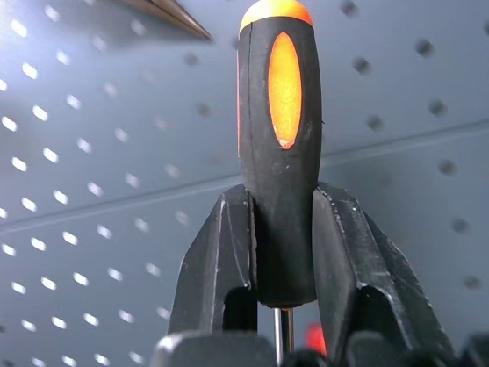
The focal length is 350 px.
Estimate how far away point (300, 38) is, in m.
0.089
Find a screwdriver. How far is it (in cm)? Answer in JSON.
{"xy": [282, 128], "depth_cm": 8.7}
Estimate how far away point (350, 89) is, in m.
0.144
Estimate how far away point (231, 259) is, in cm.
6.7
